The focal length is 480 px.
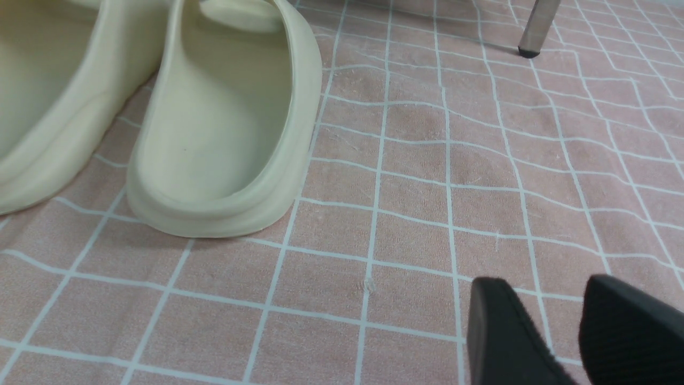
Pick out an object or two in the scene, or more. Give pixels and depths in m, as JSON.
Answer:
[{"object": "cream slides", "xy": [161, 117], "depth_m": 0.311}]

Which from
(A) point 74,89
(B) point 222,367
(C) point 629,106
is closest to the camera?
(B) point 222,367

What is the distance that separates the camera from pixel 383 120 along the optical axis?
417mm

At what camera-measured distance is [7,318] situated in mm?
262

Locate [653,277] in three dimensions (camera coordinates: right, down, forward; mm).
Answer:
(183, 46, 295)

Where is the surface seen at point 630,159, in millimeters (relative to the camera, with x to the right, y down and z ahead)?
(220, -33, 385)

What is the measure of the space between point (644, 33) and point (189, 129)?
533mm

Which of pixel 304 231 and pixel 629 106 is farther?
pixel 629 106

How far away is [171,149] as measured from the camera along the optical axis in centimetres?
31.0

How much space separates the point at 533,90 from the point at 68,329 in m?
0.42

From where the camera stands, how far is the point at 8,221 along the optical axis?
0.32 m

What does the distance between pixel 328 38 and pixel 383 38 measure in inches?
2.39

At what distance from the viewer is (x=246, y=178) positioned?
1.006 ft

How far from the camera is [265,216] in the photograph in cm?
29.7

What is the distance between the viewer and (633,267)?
301 millimetres

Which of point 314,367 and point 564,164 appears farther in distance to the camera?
point 564,164

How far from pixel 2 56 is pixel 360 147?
0.28 m

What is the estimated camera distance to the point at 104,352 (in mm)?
247
